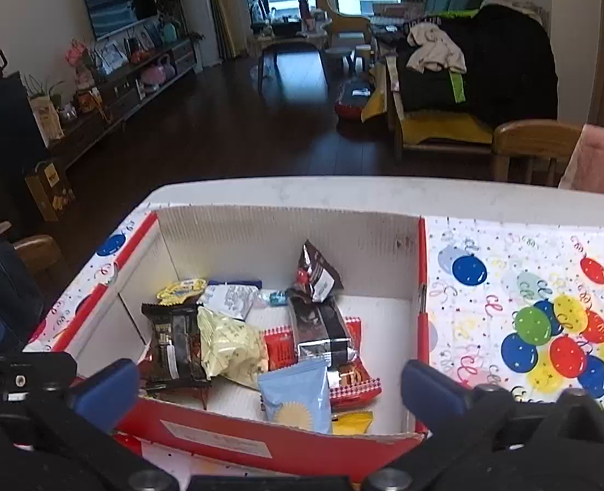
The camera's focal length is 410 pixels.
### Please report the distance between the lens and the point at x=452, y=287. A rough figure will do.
It's roughly 43 centimeters from the lens.

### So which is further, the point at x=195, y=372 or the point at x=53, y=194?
The point at x=53, y=194 is further.

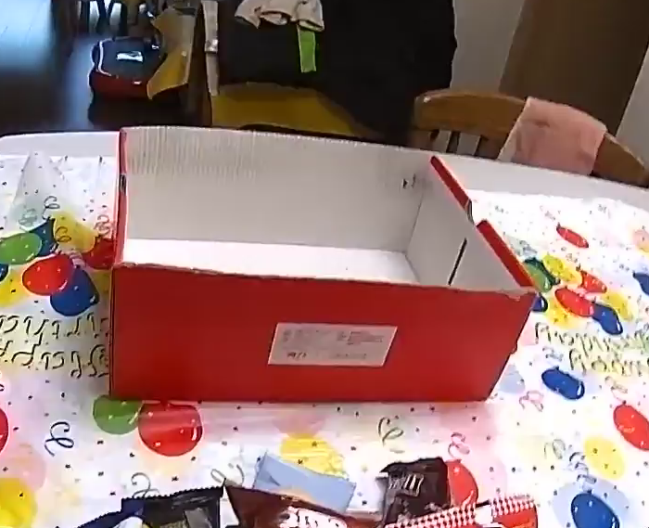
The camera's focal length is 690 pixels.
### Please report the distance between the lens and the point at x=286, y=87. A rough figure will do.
It's roughly 226 centimeters from the lens.

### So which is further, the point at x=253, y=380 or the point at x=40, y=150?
The point at x=40, y=150 is further.

